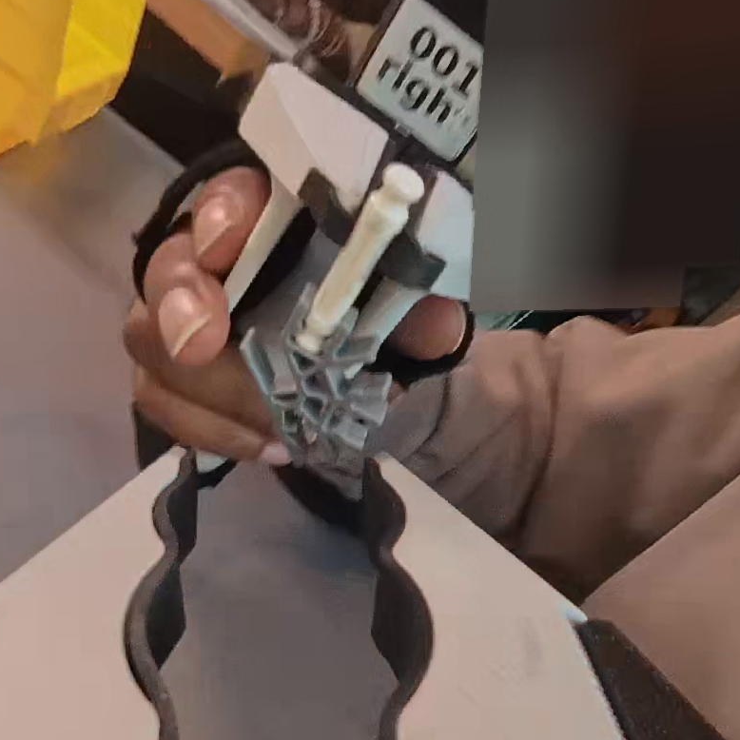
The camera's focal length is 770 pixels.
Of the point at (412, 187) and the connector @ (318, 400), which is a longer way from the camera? the connector @ (318, 400)
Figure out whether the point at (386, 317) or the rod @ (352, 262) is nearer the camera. the rod @ (352, 262)
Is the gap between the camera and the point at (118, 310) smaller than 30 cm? no
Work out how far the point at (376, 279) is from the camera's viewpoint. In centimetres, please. roughly 16.2 cm
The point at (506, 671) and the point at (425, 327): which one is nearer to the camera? the point at (506, 671)
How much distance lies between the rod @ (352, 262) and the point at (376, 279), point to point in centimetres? roughly 3.6 cm
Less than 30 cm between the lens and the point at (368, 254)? yes
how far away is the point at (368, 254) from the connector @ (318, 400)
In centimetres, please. roughly 3.3 cm
